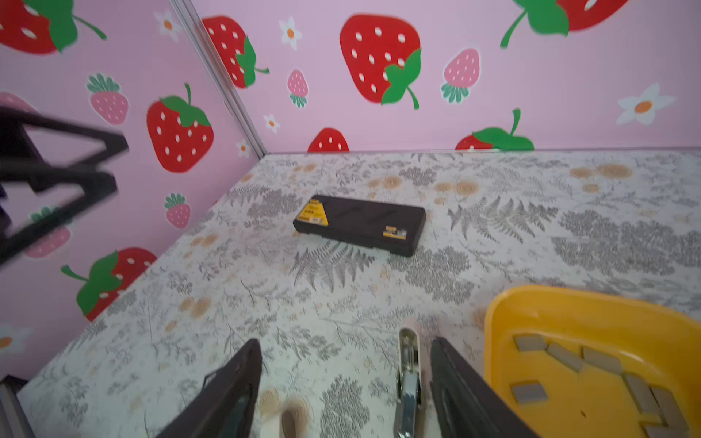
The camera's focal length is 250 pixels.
Query: For alignment with the small whitish plastic stapler at (410, 375), would you move the gripper left or right?
A: left B: right
Result: B: right
Query: How far left or right of the fingertips is the long black case at (361, 221)?
A: right: 3.2 cm B: left: 3.2 cm
Result: A: right: 3.2 cm
Query: What's the forward offset of the long black case at (361, 221) from the fingertips along the tool axis?
A: 62.2 cm B: 32.7 cm
Result: B: 32.7 cm
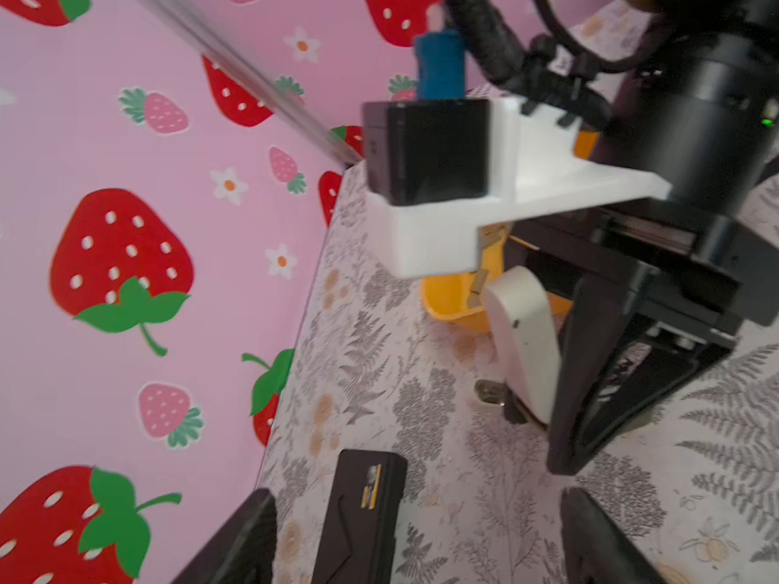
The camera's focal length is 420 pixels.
Query: For alignment with the black case at (352, 570), would you move the gripper left or right?
A: left B: right
Result: A: left
Query: What's the forward offset of the black case at (352, 570) from the fingertips along the tool axis?
A: 9.0 cm B: 34.8 cm C: 17.7 cm D: 68.2 cm
Result: C: 17.7 cm
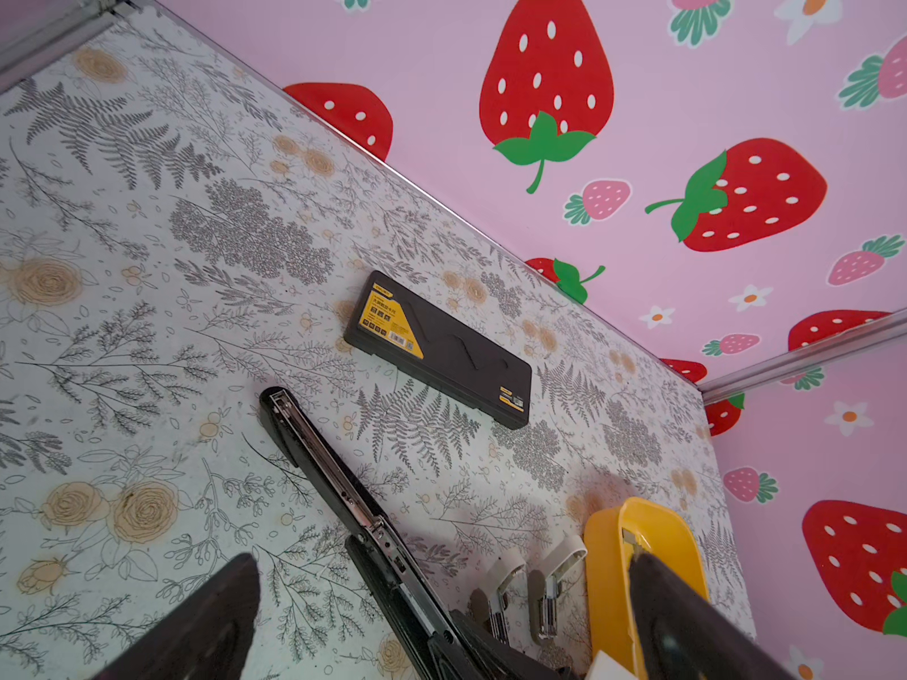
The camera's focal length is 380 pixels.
Query: For alignment with the yellow label at (381, 317), would you move the gripper left or right?
A: right B: left
Result: B: left
Query: What's the forward offset of the yellow label at (381, 317) from the fingertips along the tool axis?
A: 33.2 cm B: 21.9 cm
Result: A: 33.2 cm
